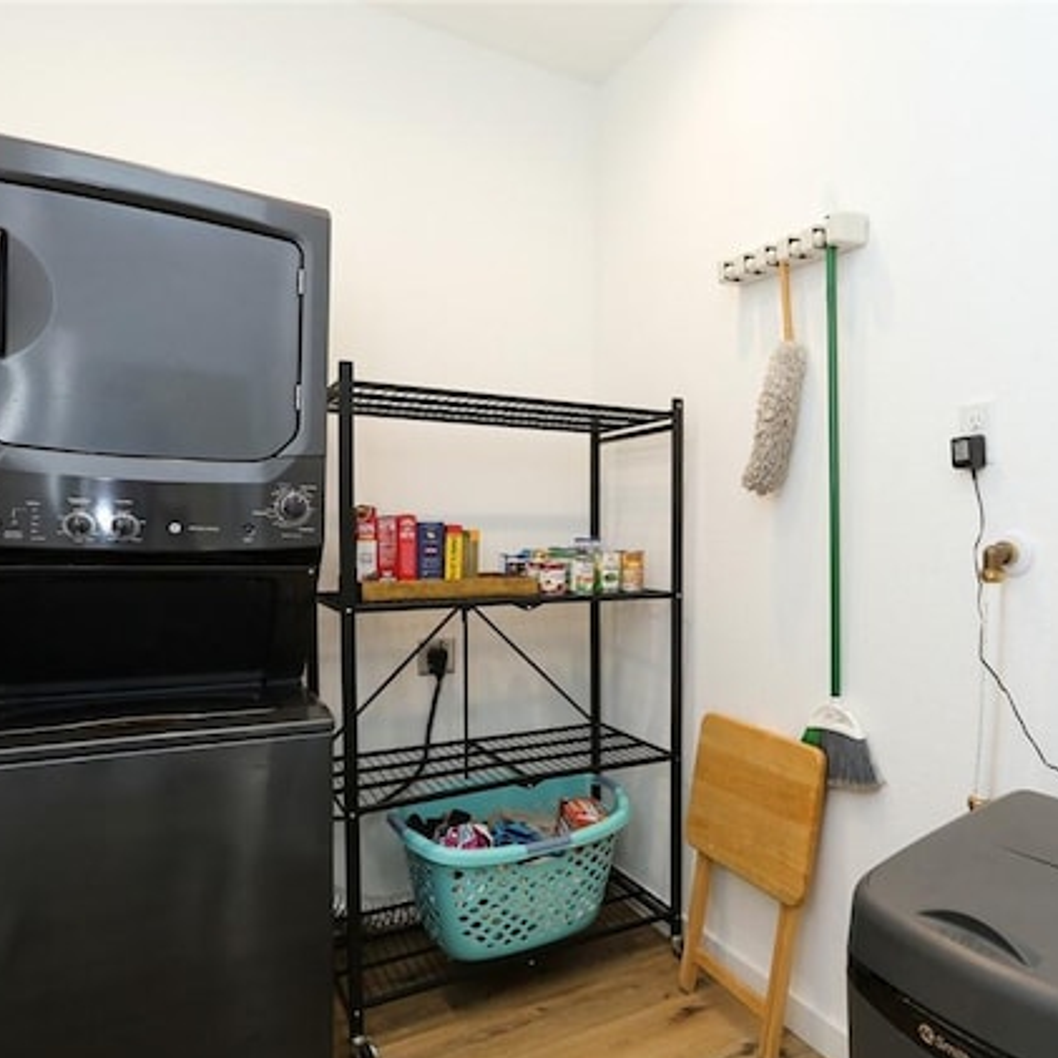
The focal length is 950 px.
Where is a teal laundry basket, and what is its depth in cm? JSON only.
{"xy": [513, 873], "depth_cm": 254.4}
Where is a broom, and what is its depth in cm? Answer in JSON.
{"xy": [833, 712], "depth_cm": 235.0}
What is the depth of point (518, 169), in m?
3.23
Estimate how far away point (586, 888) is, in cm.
267.8
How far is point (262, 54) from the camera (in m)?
2.78
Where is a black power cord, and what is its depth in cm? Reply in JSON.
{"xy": [996, 672], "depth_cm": 199.7}
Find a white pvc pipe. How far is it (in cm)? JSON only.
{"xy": [988, 692], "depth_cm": 201.3}
